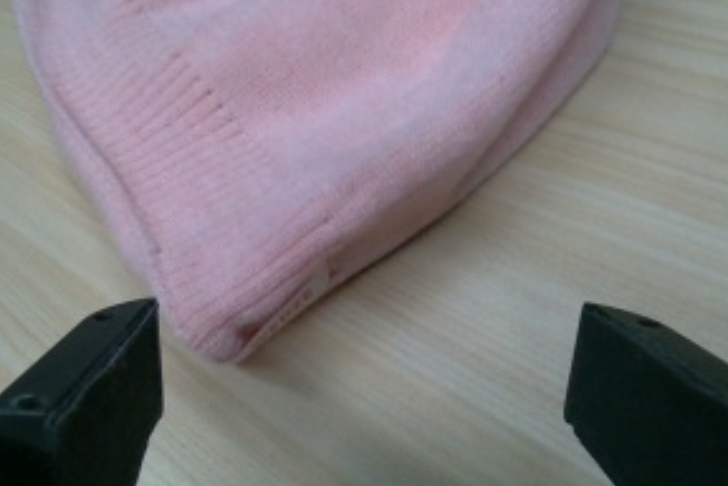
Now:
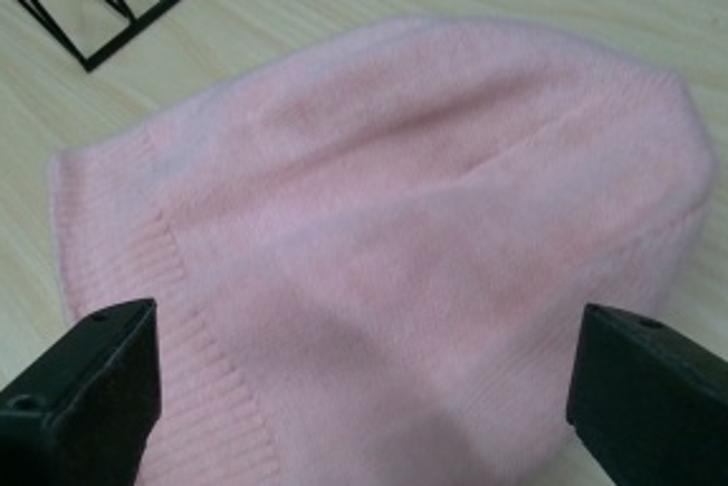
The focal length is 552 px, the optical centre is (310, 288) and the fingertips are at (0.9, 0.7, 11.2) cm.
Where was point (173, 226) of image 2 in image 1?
[145, 6]
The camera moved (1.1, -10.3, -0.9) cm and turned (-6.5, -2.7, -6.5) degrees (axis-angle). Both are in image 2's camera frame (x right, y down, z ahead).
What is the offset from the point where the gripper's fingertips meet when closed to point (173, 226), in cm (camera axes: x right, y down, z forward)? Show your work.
Same point in image 1: (145, 6)
Lens distortion: small
Without the rotation = (145, 6) rotated by (6.5, 2.7, 6.5) degrees = (201, -91)
Shift in y = -91 - 226 = -317 px
Pixels from centre = -91 - 288 = -379 px
Depth = (focal length · move down - pixels from centre · move ahead) / shift = (552 · (-10.3) - (-379) · (-0.9)) / (-317) = (-5685.6 - 341.1) / (-317) = -6026.7 / (-317) = 19.0 cm
Right of the camera = (x - centre x) · depth / focal length = (173 - 310) · 19.0 / 552 = -4.7 cm
Down from the camera = (y - centre y) · depth / focal length = (226 - 288) · 19.0 / 552 = -2.1 cm
From the fingertips = (right, down, depth) - fingertips = (-4.7, -2.1, 19.0) - (0.9, 0.7, 11.2) = (-5.6, -2.8, 7.8) cm
Is that point where the fingertips would close? no
